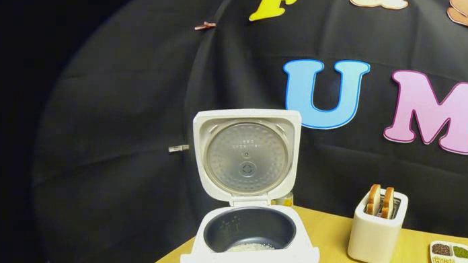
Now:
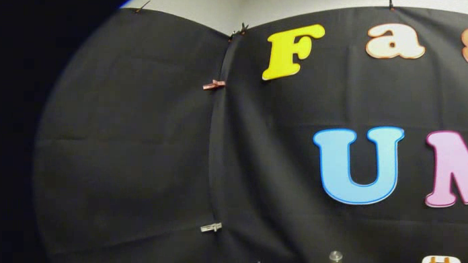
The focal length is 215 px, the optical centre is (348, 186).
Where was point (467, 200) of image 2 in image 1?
[427, 139]
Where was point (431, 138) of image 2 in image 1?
[397, 75]
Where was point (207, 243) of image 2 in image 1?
[172, 163]
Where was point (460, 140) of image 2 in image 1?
[427, 81]
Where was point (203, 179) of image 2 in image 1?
[179, 105]
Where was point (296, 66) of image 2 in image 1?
[282, 10]
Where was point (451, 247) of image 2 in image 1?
[404, 187]
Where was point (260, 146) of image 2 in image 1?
[235, 74]
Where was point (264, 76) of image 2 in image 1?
[251, 17]
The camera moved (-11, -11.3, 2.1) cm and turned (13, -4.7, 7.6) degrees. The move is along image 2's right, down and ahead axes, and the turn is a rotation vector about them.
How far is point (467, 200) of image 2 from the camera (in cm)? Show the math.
Match in image 1: (427, 139)
Lens distortion: too large to triangulate
Depth by eye ≈ 65.9 cm
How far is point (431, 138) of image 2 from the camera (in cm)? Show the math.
Match in image 1: (397, 75)
Lens distortion: too large to triangulate
Depth by eye ≈ 67.8 cm
